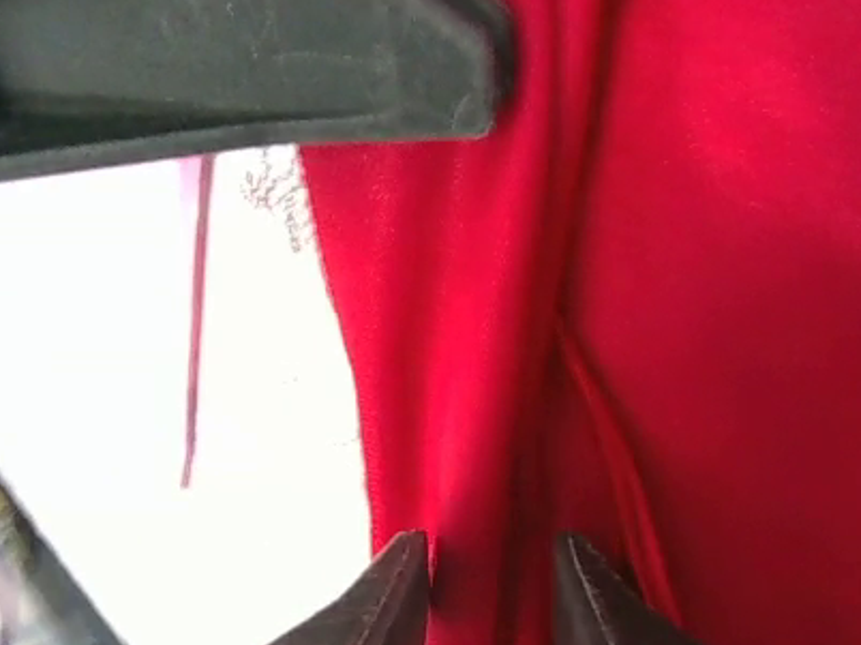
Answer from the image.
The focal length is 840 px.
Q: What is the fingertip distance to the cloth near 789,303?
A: About 6.7 centimeters.
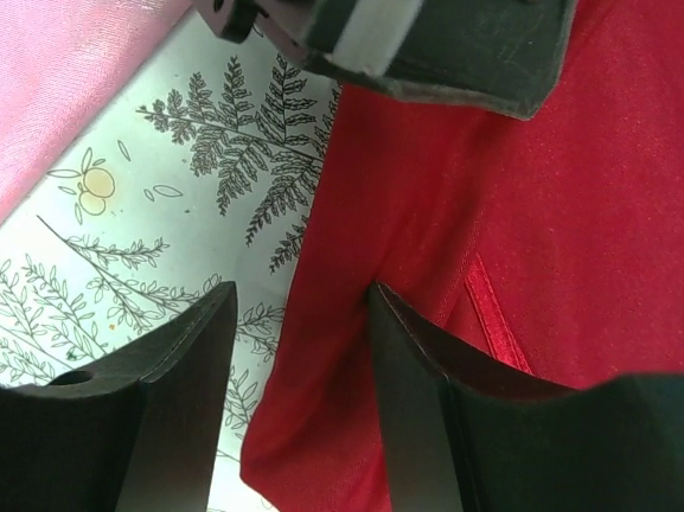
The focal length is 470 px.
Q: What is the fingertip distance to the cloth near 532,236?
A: About 7.7 centimeters.
